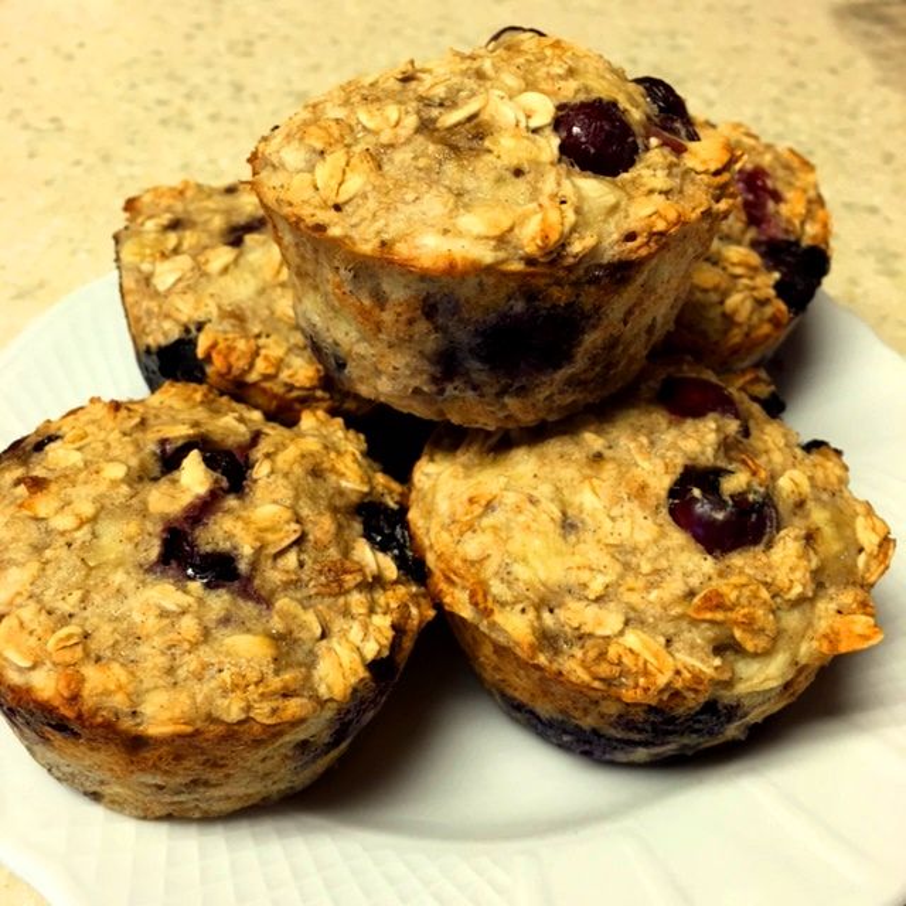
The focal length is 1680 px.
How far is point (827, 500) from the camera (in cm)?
26.5
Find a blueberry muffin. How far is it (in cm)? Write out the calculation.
Pixel: (649, 566)
Edge pixels: (419, 549), (882, 571)
Apparent size = √((882 - 419)² + (571 - 549)²) = 464 px
True size ≈ 7.0 cm
Distance from the camera = focal length · true size / apparent size = 1680 · 7.0 / 464 = 25.3 cm
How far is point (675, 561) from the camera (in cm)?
25.1
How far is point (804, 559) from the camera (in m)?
0.25
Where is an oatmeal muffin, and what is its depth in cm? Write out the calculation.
Pixel: (493, 225)
Edge pixels: (285, 255), (722, 196)
Apparent size = √((722 - 285)² + (255 - 196)²) = 441 px
True size ≈ 6.5 cm
Distance from the camera = focal length · true size / apparent size = 1680 · 6.5 / 441 = 24.8 cm
